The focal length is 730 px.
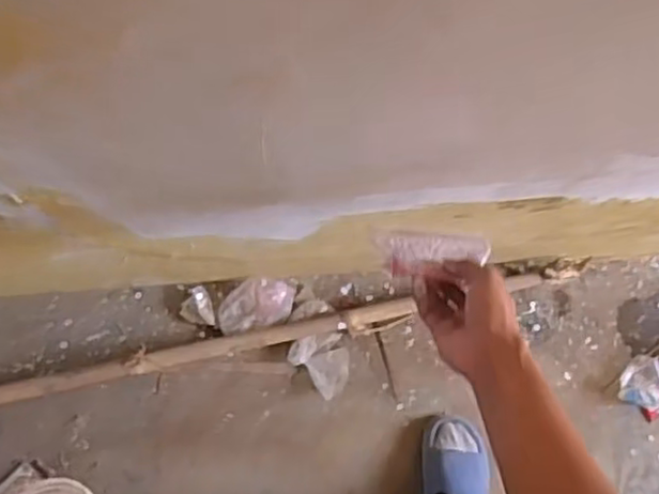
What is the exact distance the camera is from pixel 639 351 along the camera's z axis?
133.4cm

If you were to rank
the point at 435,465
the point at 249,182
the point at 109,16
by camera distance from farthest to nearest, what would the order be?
the point at 435,465 → the point at 249,182 → the point at 109,16

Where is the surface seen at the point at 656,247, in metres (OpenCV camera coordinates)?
(0.619, 0.001, 1.353)

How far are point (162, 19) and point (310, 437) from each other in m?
1.065

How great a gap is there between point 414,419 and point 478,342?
2.495 feet

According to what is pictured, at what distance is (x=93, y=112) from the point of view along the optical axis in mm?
476

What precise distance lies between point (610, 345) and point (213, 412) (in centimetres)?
73.6

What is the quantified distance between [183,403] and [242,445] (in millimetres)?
128

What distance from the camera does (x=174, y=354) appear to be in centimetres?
127.6

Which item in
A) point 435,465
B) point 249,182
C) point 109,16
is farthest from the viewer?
point 435,465

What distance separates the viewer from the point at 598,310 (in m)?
1.351

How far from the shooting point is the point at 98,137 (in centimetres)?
51.0

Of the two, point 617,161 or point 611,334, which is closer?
point 617,161

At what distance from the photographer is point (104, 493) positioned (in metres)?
1.263

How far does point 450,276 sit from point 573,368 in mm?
780

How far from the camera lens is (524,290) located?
134.6 centimetres

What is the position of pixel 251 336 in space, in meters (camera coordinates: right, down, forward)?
(-0.137, 0.159, 1.310)

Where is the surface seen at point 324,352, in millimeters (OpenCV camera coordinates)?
(-8, 190, 1323)

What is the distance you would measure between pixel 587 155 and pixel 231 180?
0.332 meters

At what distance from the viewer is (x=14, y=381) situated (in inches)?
51.36

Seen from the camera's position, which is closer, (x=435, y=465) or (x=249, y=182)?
(x=249, y=182)

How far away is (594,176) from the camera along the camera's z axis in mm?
705
